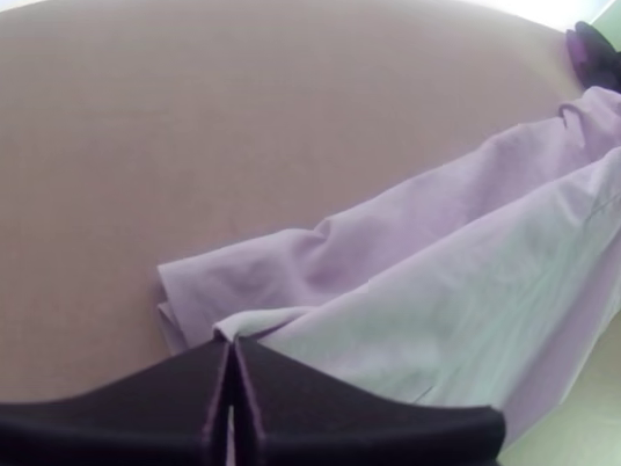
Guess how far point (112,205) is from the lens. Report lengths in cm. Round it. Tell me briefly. The range from the camera to point (112,205) is 20 centimetres.
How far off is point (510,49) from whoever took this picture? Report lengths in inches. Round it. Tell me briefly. Measured from the camera, point (510,49) is 17 inches away.
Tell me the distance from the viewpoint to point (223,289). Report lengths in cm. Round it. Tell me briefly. In this image, the depth of point (223,289) is roughly 19 centimetres.
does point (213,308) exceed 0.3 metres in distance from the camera nope
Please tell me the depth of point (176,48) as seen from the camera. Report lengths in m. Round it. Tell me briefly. Looking through the camera, point (176,48) is about 0.25 metres away.
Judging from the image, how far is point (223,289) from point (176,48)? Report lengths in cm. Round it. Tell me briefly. The real-world distance between point (223,289) and point (176,48) is approximately 18 centimetres.
